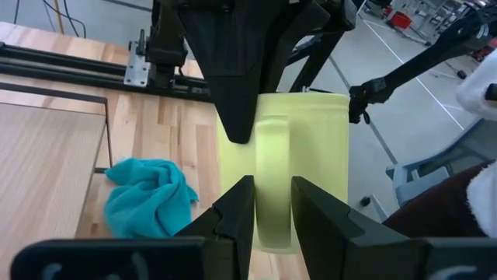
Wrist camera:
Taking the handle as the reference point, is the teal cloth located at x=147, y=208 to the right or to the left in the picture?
Left
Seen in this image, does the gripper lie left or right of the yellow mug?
Left
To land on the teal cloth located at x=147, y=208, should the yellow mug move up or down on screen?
Down
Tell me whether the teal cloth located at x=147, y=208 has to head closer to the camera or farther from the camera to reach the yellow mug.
Closer
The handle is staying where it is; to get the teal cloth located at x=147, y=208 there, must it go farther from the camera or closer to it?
Closer
